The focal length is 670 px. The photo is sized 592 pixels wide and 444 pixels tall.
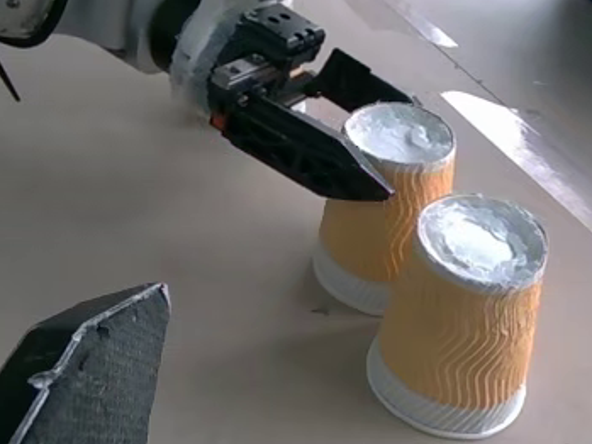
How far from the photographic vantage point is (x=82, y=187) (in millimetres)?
401

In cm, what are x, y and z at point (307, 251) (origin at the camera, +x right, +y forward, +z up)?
(0.7, 36.4, -1.6)

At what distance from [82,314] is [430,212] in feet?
0.663

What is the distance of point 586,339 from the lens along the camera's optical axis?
0.315m

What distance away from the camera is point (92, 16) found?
1.143 ft

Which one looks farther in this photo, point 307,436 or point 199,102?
point 199,102

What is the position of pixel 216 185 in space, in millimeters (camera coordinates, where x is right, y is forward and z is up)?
(-47, 406, 22)

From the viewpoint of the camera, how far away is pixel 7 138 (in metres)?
0.437

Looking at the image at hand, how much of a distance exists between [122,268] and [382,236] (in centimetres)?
13.6

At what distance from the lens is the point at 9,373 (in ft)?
0.229

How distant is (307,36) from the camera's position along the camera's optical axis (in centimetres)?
32.5

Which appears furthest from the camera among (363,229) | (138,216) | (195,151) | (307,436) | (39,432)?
(195,151)

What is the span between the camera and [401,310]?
271 mm

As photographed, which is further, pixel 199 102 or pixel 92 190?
pixel 92 190

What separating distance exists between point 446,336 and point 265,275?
0.121 m

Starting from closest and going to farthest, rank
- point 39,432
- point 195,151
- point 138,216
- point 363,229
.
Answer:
point 39,432 < point 363,229 < point 138,216 < point 195,151

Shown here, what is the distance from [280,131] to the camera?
29.6 centimetres

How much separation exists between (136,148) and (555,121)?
0.289 meters

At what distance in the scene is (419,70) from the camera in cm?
52.4

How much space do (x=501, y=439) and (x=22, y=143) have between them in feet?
1.091

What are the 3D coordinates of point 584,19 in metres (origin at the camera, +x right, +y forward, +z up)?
(0.266, 0.600, 0.188)

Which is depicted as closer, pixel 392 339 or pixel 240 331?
pixel 392 339

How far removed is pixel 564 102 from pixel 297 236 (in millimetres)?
250
